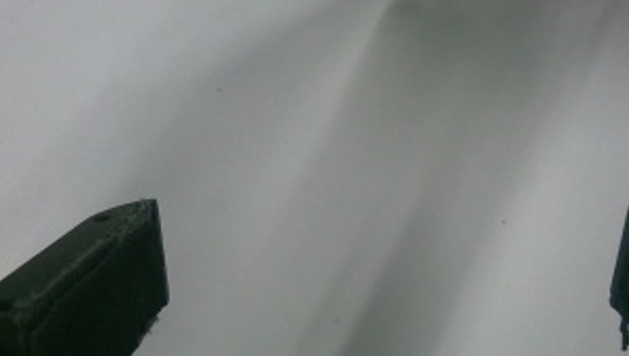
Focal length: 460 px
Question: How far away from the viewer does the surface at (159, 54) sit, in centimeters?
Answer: Roughly 20.4 cm.

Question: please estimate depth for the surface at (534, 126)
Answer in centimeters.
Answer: 18.5 cm from the camera.

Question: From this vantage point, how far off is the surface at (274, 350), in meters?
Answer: About 0.159 m.

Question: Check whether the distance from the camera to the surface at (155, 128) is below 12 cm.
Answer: Nope

